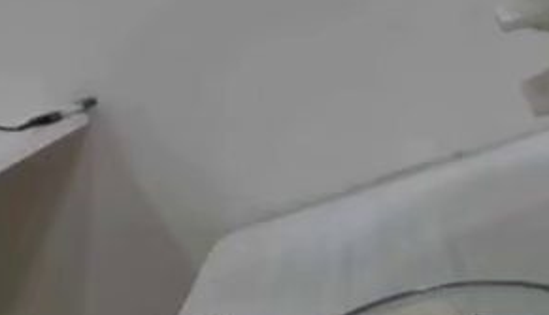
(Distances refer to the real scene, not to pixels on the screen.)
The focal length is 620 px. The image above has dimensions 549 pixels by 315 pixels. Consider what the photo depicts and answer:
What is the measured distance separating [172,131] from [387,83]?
27.3cm

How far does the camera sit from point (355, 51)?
0.733 meters

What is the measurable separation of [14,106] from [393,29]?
1.586 ft

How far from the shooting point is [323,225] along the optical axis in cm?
70.2

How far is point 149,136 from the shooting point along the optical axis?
796mm

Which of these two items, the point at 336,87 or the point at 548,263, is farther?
the point at 336,87

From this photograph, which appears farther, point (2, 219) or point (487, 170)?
point (2, 219)

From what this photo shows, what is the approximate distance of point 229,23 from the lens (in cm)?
74.5

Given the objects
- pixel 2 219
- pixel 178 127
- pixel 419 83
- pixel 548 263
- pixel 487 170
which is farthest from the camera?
pixel 2 219

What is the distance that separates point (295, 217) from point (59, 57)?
0.350 meters

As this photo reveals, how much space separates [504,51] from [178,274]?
1.656 ft

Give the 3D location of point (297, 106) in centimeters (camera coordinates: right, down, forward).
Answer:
(2.9, -6.1, 76.1)

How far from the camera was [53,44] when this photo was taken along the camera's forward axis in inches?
30.77

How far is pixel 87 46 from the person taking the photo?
0.776 m

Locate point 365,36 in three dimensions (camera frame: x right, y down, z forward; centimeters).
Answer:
(10.7, -14.1, 72.7)

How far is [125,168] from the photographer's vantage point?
0.813 meters

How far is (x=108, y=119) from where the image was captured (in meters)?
0.798

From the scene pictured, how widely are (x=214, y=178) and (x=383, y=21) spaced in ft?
0.939

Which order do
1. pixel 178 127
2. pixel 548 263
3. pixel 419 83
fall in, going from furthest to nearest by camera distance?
pixel 178 127, pixel 419 83, pixel 548 263

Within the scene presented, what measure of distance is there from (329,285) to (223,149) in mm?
286

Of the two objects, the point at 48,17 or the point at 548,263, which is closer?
the point at 548,263

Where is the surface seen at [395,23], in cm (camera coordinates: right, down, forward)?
(14.1, -15.5, 71.8)

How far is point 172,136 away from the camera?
0.792 metres
